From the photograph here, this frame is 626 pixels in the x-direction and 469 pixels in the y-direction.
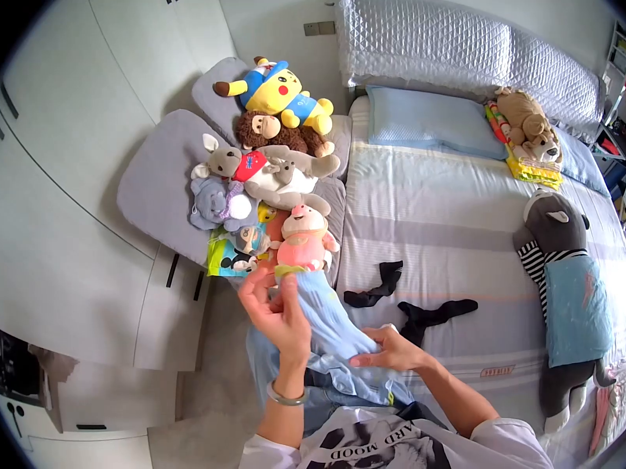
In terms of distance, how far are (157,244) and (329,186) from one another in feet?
2.293

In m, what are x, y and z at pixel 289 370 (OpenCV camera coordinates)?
(-0.037, 0.191, 0.301)

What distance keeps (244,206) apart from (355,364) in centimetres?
49.5

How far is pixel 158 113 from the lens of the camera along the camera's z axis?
697 millimetres

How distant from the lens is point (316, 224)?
67.7cm

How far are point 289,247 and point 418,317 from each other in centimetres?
41.4

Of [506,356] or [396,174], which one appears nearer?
[506,356]

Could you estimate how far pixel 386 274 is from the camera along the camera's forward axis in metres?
0.676

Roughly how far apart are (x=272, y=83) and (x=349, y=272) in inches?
29.15

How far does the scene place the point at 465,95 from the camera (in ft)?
3.205

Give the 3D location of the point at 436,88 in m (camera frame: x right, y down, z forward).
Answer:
(0.633, -0.796, 0.985)

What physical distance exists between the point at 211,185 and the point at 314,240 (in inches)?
12.99

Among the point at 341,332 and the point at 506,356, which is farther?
the point at 506,356

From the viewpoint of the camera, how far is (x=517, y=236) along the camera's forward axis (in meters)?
0.655

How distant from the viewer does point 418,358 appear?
31.8cm

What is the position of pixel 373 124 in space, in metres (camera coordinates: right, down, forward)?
(0.258, -0.491, 0.963)

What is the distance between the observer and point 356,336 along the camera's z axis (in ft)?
1.126

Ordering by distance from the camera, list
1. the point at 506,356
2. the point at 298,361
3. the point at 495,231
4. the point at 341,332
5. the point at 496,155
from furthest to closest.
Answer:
1. the point at 496,155
2. the point at 495,231
3. the point at 506,356
4. the point at 341,332
5. the point at 298,361

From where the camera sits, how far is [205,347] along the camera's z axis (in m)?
1.026

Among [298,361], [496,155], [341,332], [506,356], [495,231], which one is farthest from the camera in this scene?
[496,155]

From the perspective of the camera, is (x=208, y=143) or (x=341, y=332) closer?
(x=341, y=332)

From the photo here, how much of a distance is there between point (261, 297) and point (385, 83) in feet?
4.014

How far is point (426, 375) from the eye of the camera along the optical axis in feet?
1.033
